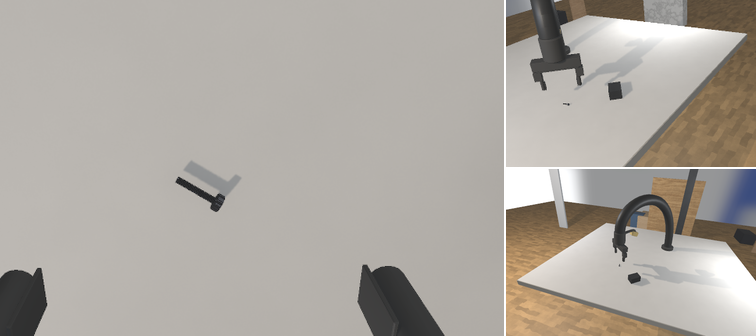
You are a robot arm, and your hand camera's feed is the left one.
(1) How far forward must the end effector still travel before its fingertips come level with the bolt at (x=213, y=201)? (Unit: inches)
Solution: 2.3 inches more.
